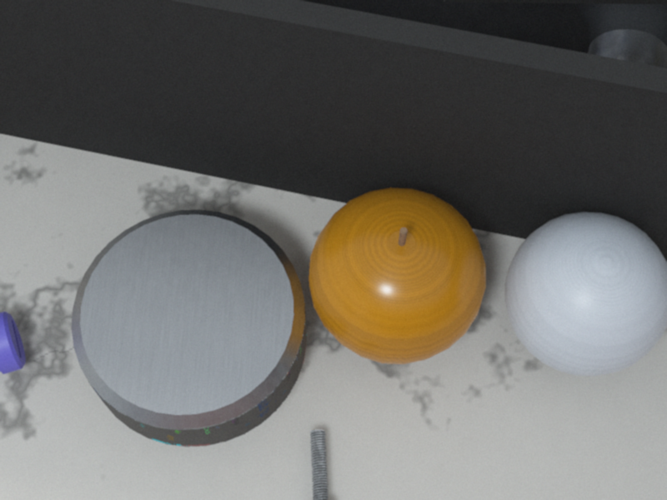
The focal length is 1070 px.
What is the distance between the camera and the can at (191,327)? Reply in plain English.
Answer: Its depth is about 38.4 cm.
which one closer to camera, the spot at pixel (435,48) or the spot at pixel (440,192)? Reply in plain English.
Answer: I'd say the spot at pixel (435,48).
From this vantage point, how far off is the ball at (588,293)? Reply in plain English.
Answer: The depth is 36.5 cm.
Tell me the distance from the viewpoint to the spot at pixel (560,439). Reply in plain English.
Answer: It's 40.3 cm away.
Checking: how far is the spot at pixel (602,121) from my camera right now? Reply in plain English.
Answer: About 34.6 cm.
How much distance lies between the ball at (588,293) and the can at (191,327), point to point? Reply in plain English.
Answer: About 14.0 cm.
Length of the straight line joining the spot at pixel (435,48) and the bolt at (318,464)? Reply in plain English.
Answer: Somewhere around 15.8 cm.
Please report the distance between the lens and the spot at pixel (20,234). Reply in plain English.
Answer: Its depth is about 43.7 cm.
